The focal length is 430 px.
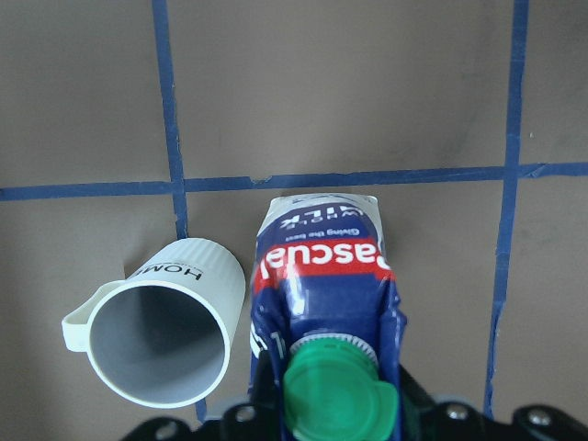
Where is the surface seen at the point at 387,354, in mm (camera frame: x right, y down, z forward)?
(29, 42, 135)

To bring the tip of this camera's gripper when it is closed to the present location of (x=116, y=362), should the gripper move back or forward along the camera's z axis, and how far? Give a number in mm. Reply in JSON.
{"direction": "forward", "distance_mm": 100}

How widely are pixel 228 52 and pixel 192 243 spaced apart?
136 millimetres

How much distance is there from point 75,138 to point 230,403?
246mm

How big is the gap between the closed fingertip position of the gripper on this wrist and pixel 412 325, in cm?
19.9

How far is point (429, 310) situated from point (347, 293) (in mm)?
221

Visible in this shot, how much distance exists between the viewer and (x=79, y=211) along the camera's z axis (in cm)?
32.6

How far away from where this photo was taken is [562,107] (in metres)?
0.296

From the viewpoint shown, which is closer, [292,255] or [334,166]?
[292,255]

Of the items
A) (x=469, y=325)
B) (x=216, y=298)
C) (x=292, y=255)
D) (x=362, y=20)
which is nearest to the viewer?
(x=292, y=255)

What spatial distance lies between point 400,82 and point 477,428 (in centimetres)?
24.2

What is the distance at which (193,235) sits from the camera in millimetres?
328

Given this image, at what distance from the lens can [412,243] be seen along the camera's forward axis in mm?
323

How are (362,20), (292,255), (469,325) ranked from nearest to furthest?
1. (292,255)
2. (362,20)
3. (469,325)

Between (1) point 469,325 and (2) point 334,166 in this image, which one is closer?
(2) point 334,166

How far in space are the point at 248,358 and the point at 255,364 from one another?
8.07 inches

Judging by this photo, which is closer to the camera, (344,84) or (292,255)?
(292,255)

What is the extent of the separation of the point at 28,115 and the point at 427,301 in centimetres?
32.9

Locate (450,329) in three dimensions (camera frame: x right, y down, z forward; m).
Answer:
(0.123, 0.087, 0.340)

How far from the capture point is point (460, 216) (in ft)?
1.040

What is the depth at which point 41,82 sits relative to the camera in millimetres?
303

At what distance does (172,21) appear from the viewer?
0.290 meters

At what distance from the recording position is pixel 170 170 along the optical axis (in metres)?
0.315

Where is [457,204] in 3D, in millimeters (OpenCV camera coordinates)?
(119, -12, 315)

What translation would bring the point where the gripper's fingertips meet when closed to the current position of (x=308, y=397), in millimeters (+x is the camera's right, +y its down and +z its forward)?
(-8, -5, -33)

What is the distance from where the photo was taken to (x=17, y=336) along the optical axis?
0.355 metres

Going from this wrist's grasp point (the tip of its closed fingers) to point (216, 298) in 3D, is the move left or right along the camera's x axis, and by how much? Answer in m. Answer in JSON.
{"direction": "left", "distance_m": 0.058}
